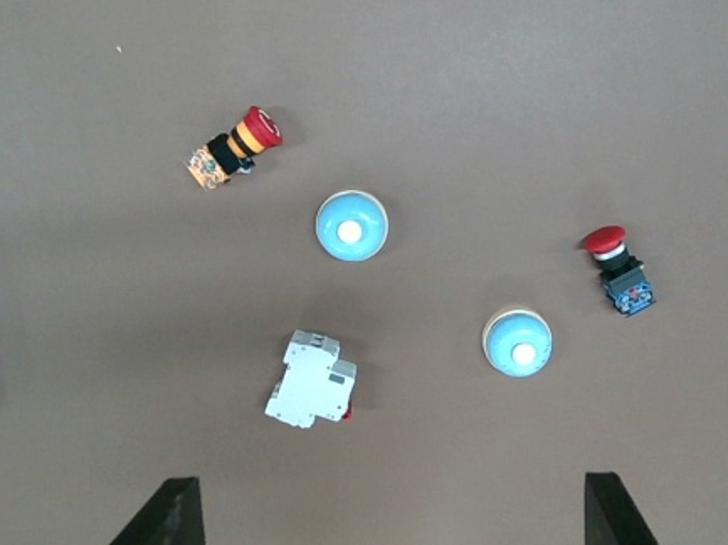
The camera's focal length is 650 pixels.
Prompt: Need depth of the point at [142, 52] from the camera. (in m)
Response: The depth is 0.565m.

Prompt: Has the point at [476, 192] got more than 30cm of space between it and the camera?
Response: Yep

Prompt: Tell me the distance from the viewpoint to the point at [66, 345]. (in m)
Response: 0.632m or so.

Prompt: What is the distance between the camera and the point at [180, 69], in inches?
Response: That's 22.3in.

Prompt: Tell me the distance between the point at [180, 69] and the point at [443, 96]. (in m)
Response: I get 0.225m.

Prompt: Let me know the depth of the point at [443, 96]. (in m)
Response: Roughly 0.561m.

